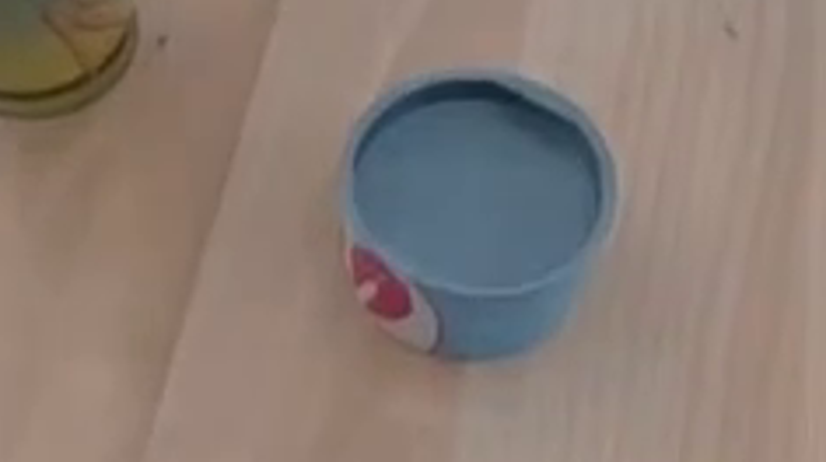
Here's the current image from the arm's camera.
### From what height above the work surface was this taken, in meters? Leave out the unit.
0.255

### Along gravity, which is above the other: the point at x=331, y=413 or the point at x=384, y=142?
point at x=384, y=142

